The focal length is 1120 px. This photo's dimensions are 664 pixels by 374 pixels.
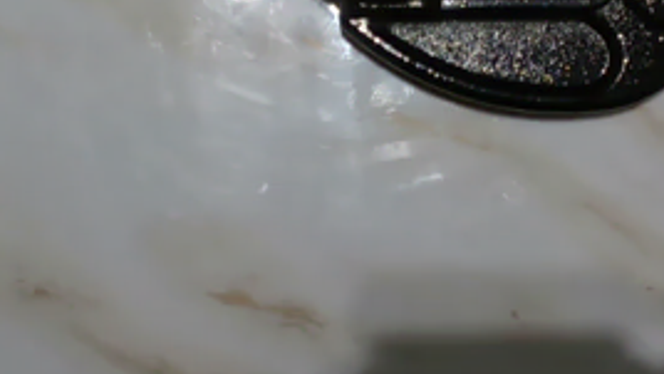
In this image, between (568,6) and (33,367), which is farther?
(33,367)

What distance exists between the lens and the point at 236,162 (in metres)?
0.424

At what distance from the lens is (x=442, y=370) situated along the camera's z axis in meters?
0.426

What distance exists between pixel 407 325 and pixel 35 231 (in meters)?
0.145

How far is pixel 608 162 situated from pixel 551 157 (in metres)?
0.022

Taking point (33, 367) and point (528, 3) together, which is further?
point (33, 367)

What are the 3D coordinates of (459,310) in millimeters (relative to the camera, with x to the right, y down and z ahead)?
(48, 47, 425)

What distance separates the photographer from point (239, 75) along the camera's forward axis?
0.423m

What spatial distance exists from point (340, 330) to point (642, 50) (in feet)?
0.501

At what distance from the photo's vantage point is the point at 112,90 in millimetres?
424

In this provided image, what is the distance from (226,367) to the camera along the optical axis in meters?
0.428

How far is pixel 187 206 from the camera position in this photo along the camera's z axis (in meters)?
0.425

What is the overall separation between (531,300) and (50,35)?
8.17 inches

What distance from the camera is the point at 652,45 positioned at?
40.2 centimetres

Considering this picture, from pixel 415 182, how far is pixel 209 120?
81 millimetres

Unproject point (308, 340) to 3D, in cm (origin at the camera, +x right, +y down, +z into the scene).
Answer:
(-0.9, 5.8, 42.7)

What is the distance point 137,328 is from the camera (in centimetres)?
42.8

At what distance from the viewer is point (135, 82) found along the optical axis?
1.391 ft

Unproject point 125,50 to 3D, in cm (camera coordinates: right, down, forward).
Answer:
(-7.8, -5.2, 42.4)

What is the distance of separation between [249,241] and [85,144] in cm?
7.2
